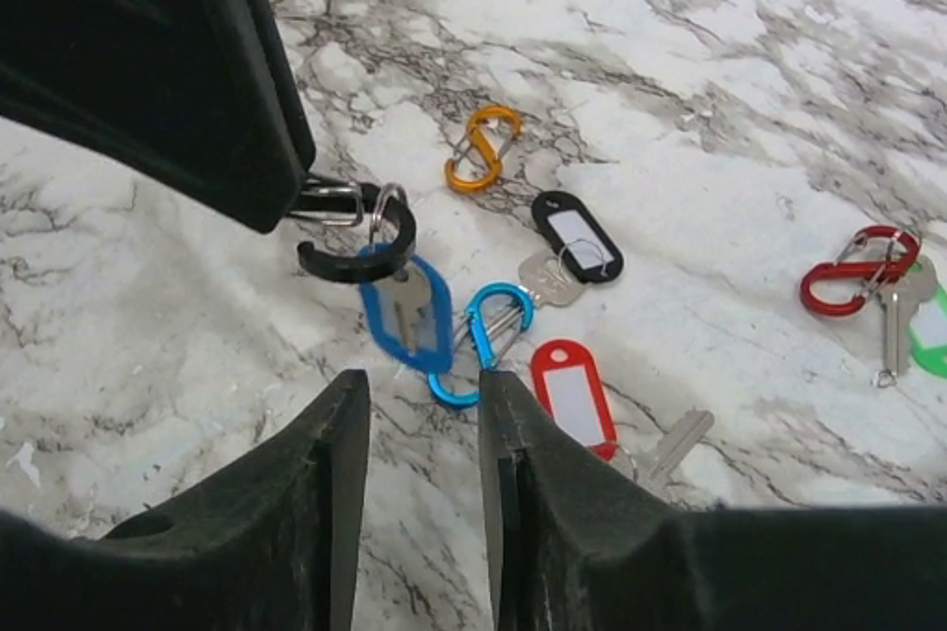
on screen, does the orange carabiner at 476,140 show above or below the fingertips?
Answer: Above
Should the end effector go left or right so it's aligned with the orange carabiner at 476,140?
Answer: Right
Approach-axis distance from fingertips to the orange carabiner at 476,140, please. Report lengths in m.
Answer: 0.168 m
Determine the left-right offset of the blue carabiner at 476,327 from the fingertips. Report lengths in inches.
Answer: 0.6 in to the right
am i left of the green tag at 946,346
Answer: Yep
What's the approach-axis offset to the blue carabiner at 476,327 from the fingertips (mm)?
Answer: 73 mm
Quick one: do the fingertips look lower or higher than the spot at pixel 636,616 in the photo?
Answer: Higher
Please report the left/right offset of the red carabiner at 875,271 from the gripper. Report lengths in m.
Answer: 0.160 m to the right
